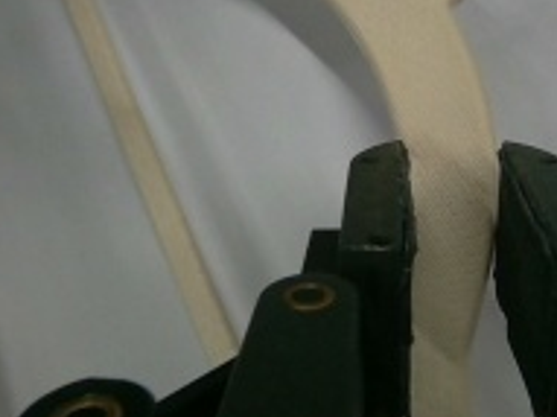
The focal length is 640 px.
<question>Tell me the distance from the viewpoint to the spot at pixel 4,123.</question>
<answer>Depth: 16.0 cm.</answer>
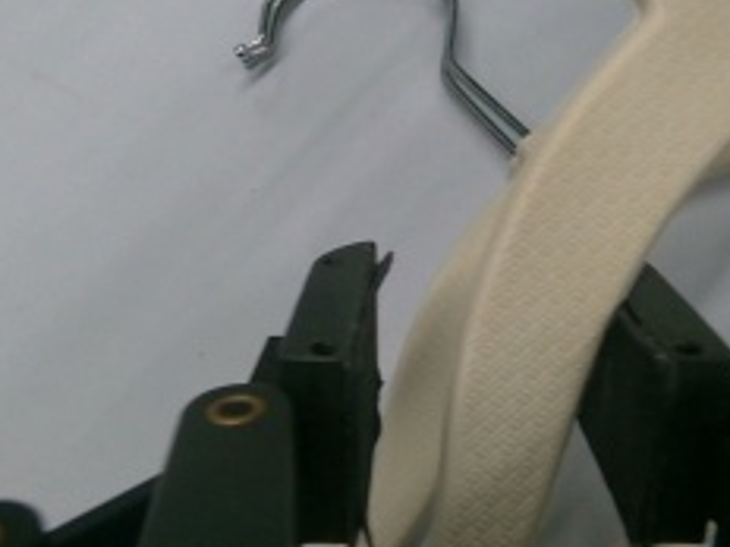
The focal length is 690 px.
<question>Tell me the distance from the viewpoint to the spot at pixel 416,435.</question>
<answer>Depth: 11.1 cm.</answer>
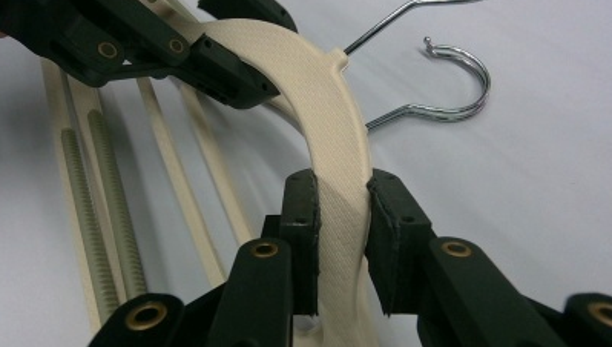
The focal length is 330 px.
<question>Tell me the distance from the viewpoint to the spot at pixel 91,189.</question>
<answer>Depth: 16.5 cm.</answer>
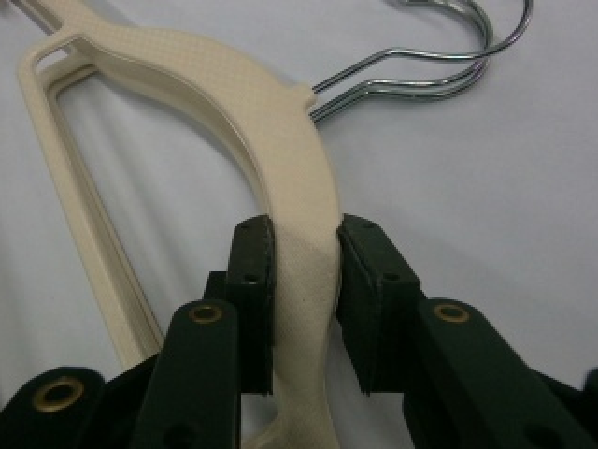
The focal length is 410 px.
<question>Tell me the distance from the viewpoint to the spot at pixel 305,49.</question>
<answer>Depth: 15.2 cm.</answer>
